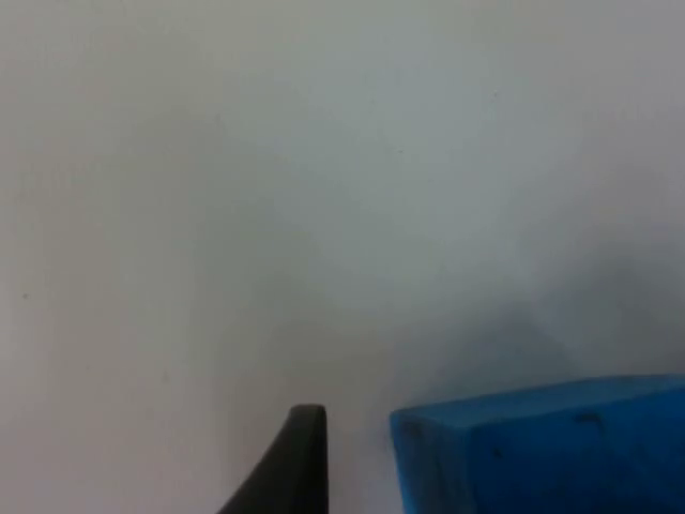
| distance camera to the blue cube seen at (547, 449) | 92 mm |
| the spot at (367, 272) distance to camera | 140 mm |
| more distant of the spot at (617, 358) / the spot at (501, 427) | the spot at (617, 358) |
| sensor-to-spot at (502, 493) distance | 90 mm |
